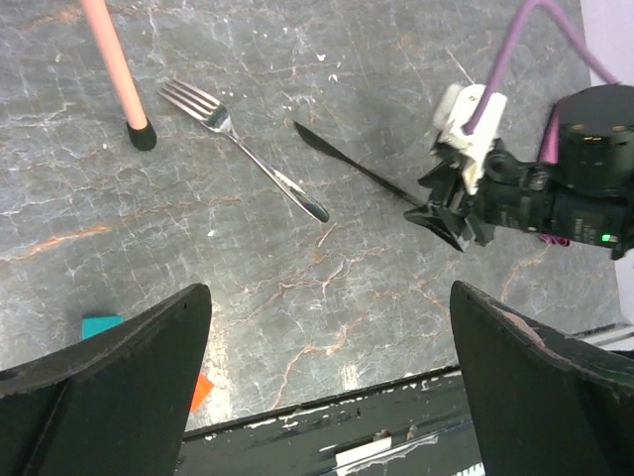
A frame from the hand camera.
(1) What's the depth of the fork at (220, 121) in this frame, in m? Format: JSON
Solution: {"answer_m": 0.388}
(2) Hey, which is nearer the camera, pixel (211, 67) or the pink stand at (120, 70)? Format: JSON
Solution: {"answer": "pink stand at (120, 70)"}
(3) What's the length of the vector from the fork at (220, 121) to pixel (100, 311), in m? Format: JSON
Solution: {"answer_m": 0.188}
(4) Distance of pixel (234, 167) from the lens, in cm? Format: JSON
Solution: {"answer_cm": 39.3}
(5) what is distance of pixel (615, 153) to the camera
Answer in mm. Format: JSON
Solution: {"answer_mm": 258}
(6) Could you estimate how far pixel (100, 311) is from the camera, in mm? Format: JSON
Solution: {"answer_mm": 325}
